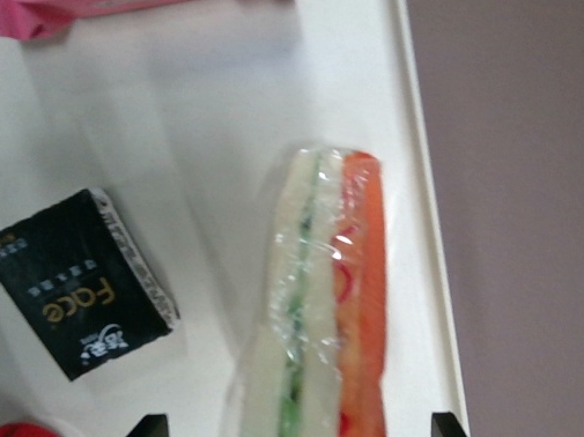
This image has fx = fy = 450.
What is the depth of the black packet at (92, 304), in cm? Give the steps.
Real span ≈ 7.1 cm
Edge pixels: (37, 213), (123, 355)
Apparent span = √((123 − 37)² + (355 − 213)²) = 166 px
Distance = focal length × real span ÷ apparent span = 450 × 7.1 ÷ 166 = 19.2 cm
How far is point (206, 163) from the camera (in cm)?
21.4
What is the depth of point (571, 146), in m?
0.23
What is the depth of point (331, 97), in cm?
21.3
